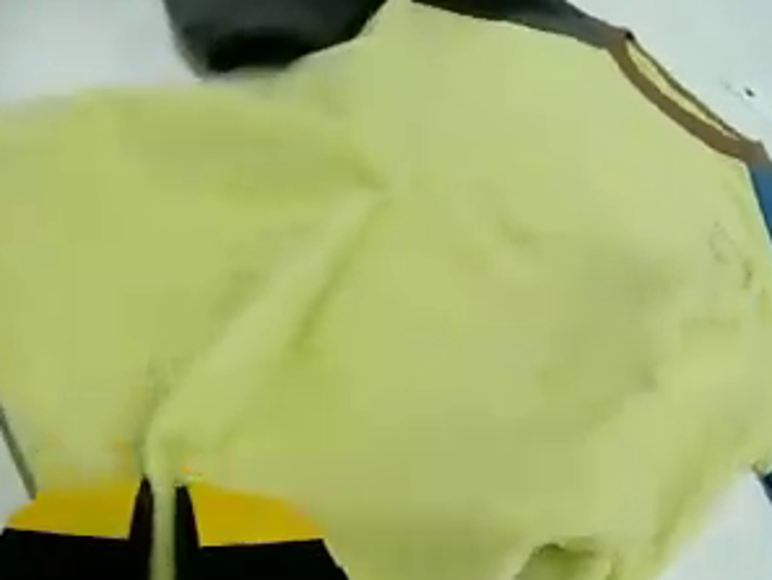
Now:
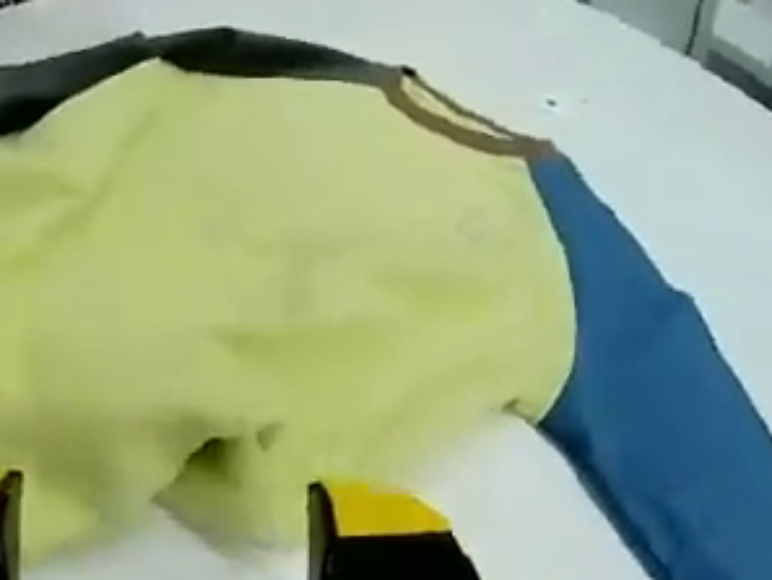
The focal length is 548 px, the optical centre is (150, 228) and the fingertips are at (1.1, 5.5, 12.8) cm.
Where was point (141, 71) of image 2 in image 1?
[395, 4]
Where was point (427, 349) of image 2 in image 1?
[699, 394]
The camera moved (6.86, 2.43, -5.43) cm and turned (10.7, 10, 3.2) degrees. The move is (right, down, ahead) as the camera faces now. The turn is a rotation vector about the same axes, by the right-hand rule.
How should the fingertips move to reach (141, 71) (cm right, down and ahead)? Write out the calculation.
Same point in image 1: (395, 4)
Lens distortion: too large to triangulate
Depth by eye ≈ 33.2 cm
Right of the camera ≈ -0.6 cm
Down from the camera ≈ -9.8 cm
Offset = (right, down, depth) − fingertips = (-0.6, -9.8, 33.2) − (1.1, 5.5, 12.8) = (-1.7, -15.3, 20.4) cm
Would closing now pinch that exact spot? no
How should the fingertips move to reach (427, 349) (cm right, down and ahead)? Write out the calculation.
Same point in image 1: (699, 394)
Lens distortion: too large to triangulate
Depth by eye ≈ 18.4 cm
Right of the camera ≈ 10.4 cm
Down from the camera ≈ 4.6 cm
Offset = (right, down, depth) − fingertips = (10.4, 4.6, 18.4) − (1.1, 5.5, 12.8) = (9.3, -0.9, 5.6) cm
Would closing now pinch that exact spot? no
